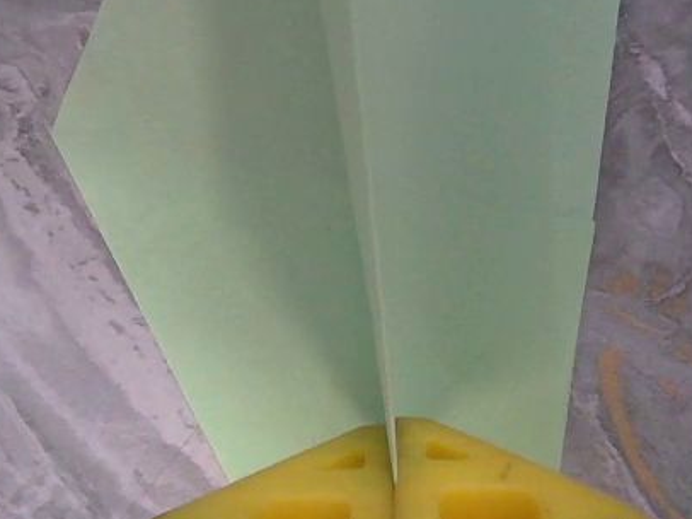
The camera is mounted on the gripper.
sideways and vertical correction to aim the gripper at the paper seen at (471,101)?
=> 0.5 in to the right, 1.5 in up
What's the along-axis gap between the gripper tips and the paper seen at (471,101)?
=> 1.6 in
